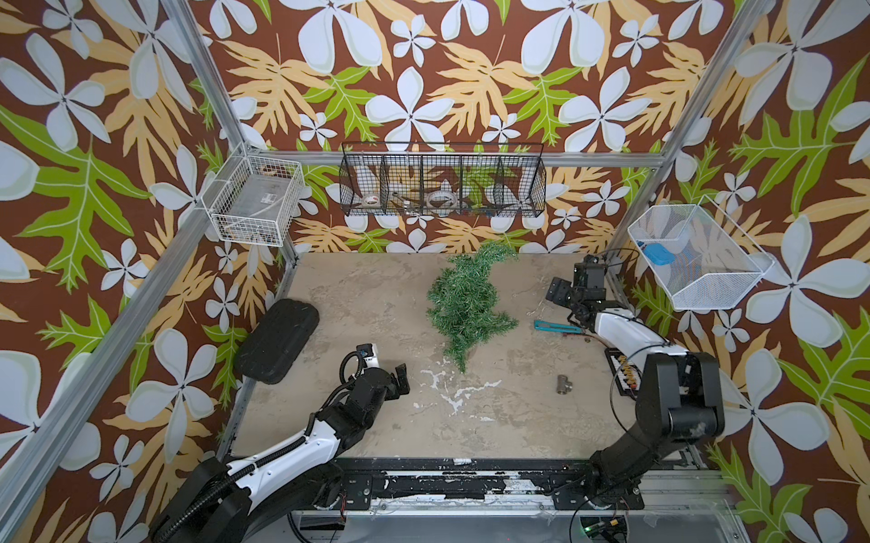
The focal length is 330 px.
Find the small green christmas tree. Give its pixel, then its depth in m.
(464, 297), 0.701 m
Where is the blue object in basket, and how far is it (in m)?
(657, 252), 0.877 m
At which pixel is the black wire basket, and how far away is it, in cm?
(385, 179), 98.4 cm
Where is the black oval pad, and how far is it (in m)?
(266, 354), 0.909 m
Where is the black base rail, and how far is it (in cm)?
(573, 483), 76.5 cm
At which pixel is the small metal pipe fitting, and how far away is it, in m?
(563, 385), 0.901 m
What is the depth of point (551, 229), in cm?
119.4
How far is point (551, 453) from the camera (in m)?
0.817
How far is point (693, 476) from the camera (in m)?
0.793
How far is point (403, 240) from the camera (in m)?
1.223
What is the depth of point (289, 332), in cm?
95.4
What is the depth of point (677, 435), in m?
0.473
